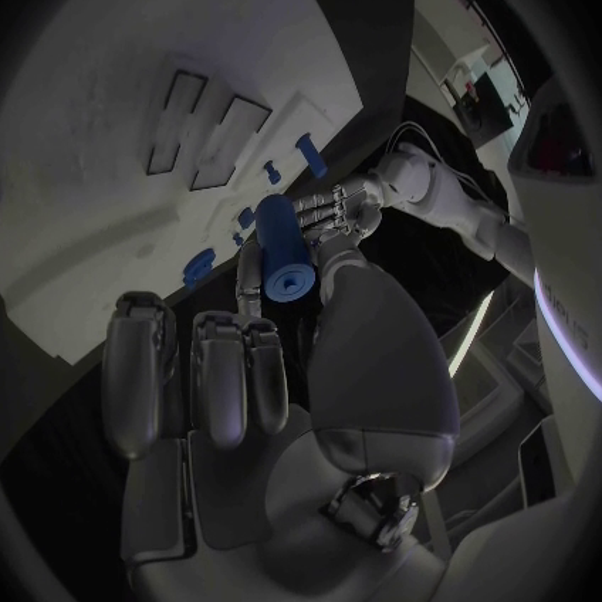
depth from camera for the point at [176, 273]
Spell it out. Twenty-six centimetres
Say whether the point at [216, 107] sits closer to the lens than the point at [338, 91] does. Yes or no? Yes
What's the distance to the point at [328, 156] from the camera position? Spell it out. Thirty-four centimetres
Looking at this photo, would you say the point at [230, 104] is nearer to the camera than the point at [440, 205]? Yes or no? Yes
